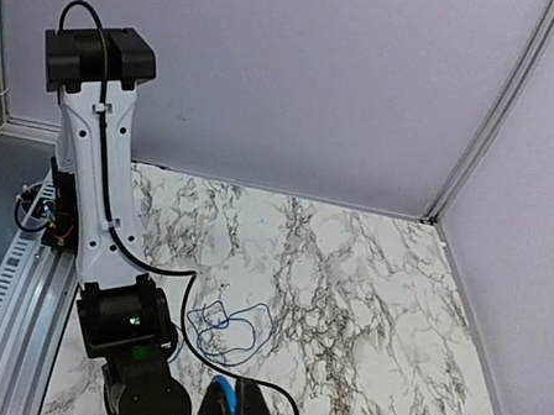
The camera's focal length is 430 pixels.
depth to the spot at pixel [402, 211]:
102cm
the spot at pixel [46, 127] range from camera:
79cm
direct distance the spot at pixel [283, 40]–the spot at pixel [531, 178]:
53cm
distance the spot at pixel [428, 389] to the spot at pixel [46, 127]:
88cm
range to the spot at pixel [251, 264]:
71cm
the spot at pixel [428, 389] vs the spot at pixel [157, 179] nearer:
the spot at pixel [428, 389]
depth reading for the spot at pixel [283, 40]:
72cm
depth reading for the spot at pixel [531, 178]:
72cm
